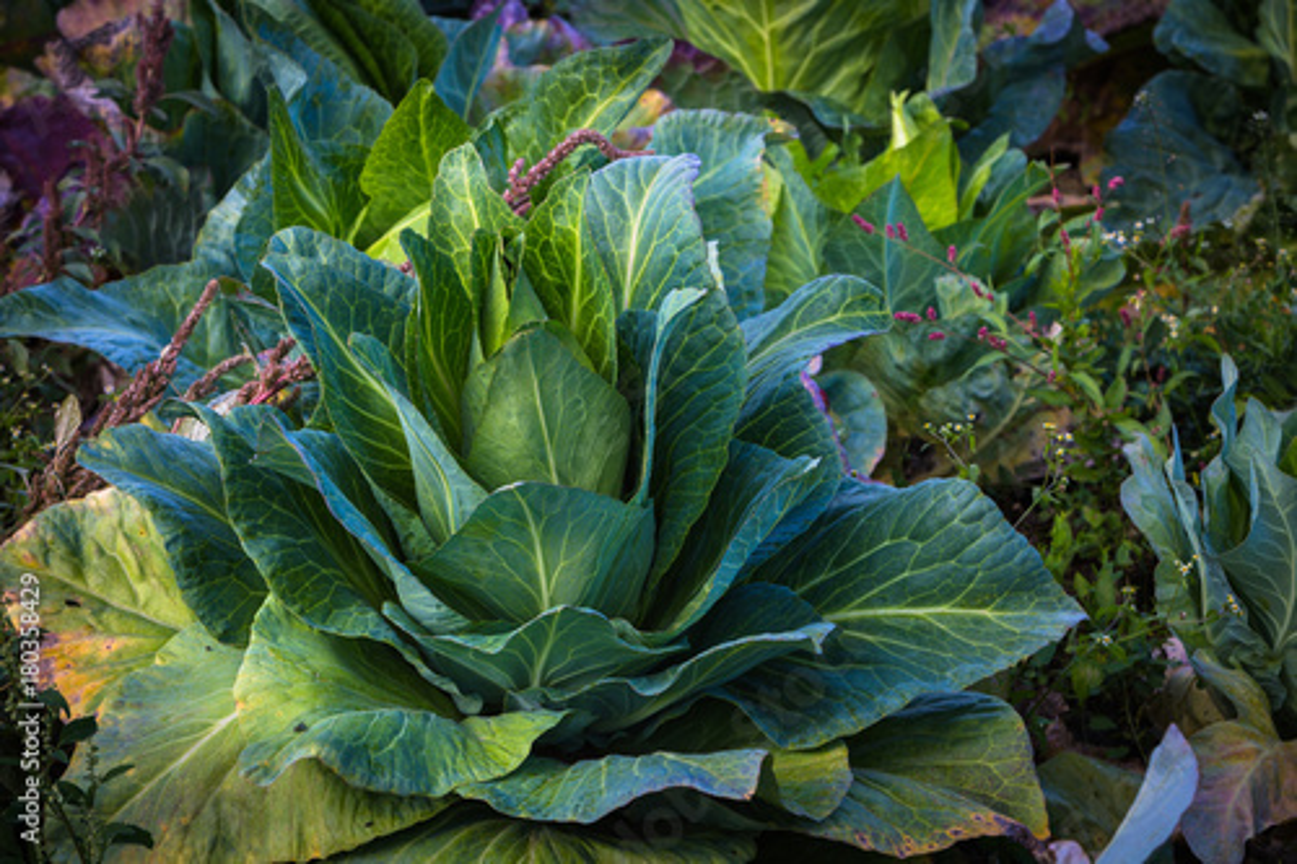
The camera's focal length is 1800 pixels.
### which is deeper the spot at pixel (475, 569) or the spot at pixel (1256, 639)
The spot at pixel (1256, 639).

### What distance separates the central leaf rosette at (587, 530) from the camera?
88.3 cm.

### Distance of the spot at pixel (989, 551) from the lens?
96.3 cm.

